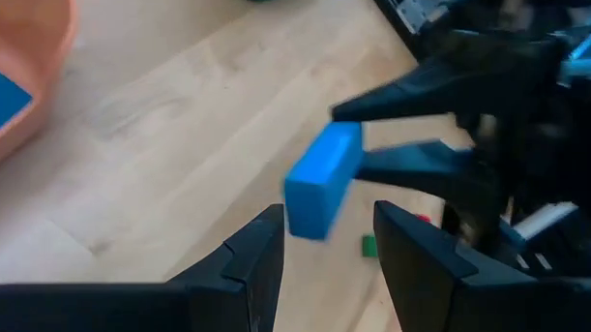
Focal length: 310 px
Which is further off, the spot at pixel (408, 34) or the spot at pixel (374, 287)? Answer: The spot at pixel (408, 34)
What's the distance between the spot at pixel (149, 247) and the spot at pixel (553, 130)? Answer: 0.273m
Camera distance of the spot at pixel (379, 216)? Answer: 0.097m
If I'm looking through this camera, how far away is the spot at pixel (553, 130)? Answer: 0.137m
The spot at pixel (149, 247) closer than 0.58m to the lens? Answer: Yes
